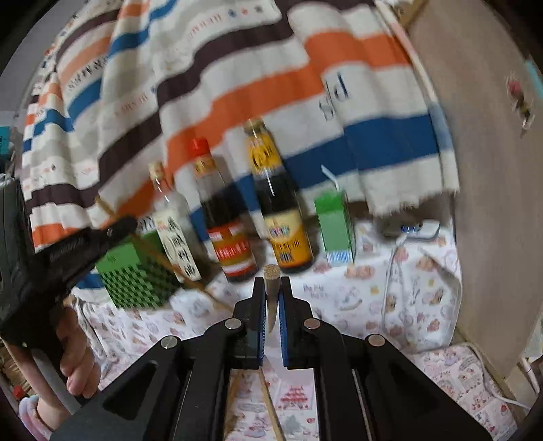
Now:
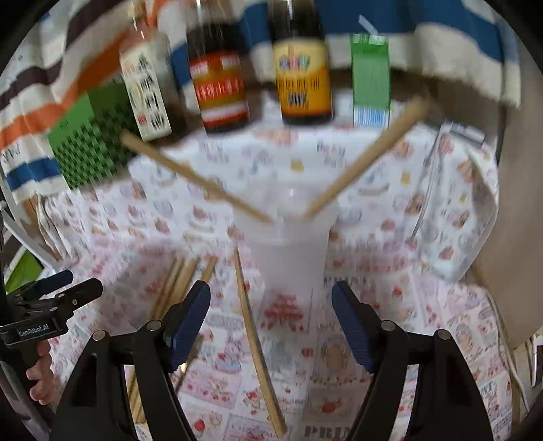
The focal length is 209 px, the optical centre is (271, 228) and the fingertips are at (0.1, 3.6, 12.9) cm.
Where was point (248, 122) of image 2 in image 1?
[256, 269]
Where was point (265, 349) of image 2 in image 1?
[281, 421]
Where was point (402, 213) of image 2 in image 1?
[380, 313]
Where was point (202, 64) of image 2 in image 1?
[217, 233]
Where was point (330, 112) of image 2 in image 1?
[310, 258]
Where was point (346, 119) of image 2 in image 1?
[322, 261]
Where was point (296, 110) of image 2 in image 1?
[286, 263]
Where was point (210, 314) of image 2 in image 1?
[242, 403]
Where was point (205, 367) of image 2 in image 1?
[239, 435]
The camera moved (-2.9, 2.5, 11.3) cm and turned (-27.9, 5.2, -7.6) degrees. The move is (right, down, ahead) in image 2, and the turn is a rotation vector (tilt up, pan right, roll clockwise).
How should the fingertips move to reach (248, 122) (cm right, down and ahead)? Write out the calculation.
Same point in image 1: (256, 269)
Lens distortion: too large to triangulate
Estimated depth ≈ 23.7 cm
Right of the camera ≈ -3.0 cm
Down from the camera ≈ -13.4 cm
Offset = (right, down, depth) - fingertips = (-3.0, -13.4, 23.7) - (0.1, 3.6, 12.9) = (-3.1, -17.0, 10.8) cm
If I closed now, would that point be between the fingertips? no
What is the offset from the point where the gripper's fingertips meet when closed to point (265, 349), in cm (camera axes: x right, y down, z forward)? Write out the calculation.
Same point in image 1: (281, 421)
Lens distortion: too large to triangulate
Estimated depth ≈ 17.3 cm
Right of the camera ≈ -0.6 cm
Down from the camera ≈ 11.4 cm
Offset = (right, down, depth) - fingertips = (-0.6, 11.4, 17.3) - (0.1, 3.6, 12.9) = (-0.7, 7.8, 4.4) cm
If I closed now, would that point be between the fingertips? no
